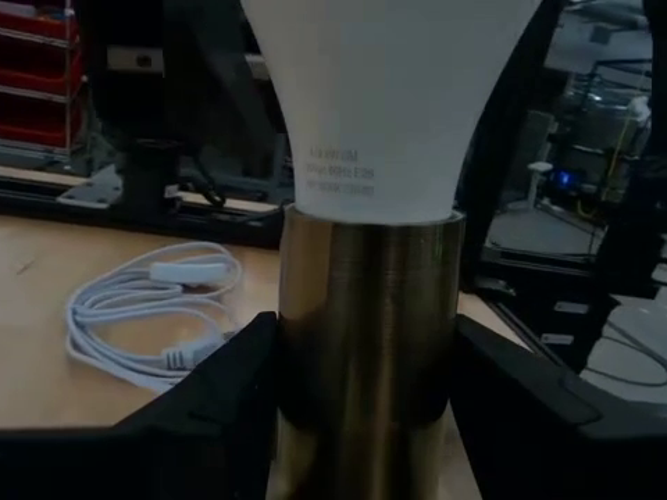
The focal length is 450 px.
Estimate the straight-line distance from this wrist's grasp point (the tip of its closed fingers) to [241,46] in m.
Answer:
0.129

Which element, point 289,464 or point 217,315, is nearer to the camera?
point 289,464

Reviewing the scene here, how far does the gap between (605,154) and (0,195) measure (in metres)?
4.477

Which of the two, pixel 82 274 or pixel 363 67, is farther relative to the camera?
pixel 82 274

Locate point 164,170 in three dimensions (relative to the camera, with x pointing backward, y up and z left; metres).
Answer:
(-0.455, 0.082, 0.173)

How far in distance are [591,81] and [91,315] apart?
15.905 ft

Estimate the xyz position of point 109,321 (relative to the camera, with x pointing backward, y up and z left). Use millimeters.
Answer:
(-301, -49, 153)

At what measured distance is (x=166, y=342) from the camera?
292 mm

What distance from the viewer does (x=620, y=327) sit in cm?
246.8

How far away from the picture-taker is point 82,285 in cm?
32.7

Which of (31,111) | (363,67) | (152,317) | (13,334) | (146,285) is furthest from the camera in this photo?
(31,111)

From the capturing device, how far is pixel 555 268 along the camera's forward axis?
561 millimetres

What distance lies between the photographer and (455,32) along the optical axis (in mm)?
67

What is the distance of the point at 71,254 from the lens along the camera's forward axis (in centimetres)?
38.4

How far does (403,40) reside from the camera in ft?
0.219

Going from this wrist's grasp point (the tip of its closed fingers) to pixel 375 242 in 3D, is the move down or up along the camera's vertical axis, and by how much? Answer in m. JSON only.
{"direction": "up", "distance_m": 0.021}

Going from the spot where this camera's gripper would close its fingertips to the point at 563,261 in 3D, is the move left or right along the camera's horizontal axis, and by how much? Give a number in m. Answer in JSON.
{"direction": "right", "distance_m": 0.290}

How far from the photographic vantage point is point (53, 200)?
1.451ft

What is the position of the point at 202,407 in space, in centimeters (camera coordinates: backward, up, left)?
(-6.1, -2.2, 1.8)

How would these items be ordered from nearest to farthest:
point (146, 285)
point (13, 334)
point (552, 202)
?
point (13, 334) → point (146, 285) → point (552, 202)

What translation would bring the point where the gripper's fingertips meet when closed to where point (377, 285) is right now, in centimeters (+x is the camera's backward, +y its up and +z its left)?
(3.2, 1.4, 0.0)

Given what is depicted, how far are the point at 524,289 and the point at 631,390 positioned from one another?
173.9 centimetres

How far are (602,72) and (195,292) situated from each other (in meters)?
4.816

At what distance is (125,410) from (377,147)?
0.217 metres

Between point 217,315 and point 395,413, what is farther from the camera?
point 217,315

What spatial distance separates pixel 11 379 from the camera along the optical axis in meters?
0.232

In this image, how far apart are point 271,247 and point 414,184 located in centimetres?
42.0
